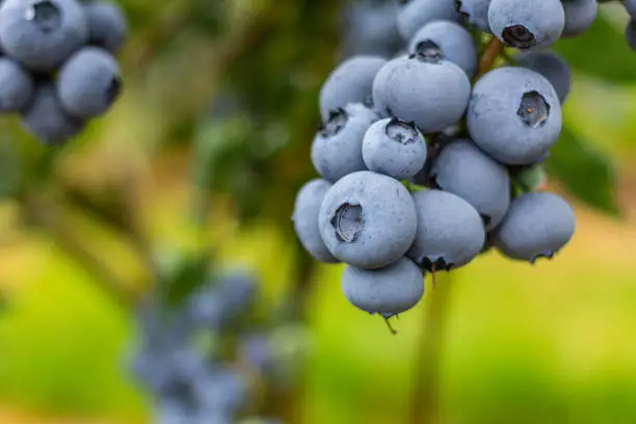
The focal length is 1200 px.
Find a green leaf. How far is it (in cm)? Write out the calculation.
Location: (584, 171)
Opposite edges: (558, 141), (619, 214)
Size in the image = √((619 - 558)² + (214 - 141)²) = 95 px
Physical size ≈ 2.3 cm
Distance = focal length · physical size / size in the image = 1200 · 2.3 / 95 = 29.1 cm
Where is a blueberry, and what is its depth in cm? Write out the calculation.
Location: (368, 219)
Opposite edges: (324, 196), (411, 243)
Size in the image = √((411 - 324)² + (243 - 196)²) = 99 px
Physical size ≈ 1.5 cm
Distance = focal length · physical size / size in the image = 1200 · 1.5 / 99 = 18.2 cm
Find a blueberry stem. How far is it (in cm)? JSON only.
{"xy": [488, 57], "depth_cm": 20.7}
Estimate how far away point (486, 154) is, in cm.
20.1
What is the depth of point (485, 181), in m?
0.198
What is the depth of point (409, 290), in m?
0.193
